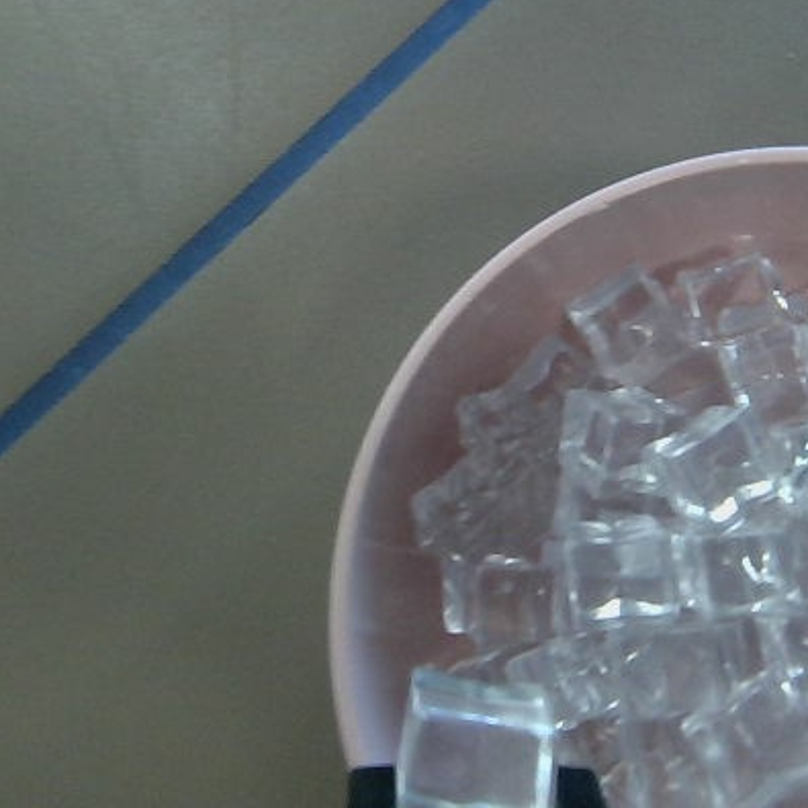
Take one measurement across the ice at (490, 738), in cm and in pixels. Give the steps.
Physical size ~ 2.6 cm
Edges: (401, 738), (553, 738)
Size in pixels = 553 - 401 = 152 px
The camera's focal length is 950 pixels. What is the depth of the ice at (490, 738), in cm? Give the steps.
Depth = focal length * physical size / size in pixels = 950 * 2.6 / 152 = 16.2 cm
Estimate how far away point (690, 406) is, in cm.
24.2
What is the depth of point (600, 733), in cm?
23.4
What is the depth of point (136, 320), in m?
0.312
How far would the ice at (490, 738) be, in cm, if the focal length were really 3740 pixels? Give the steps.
Depth = focal length * physical size / size in pixels = 3740 * 2.6 / 152 = 64.0 cm
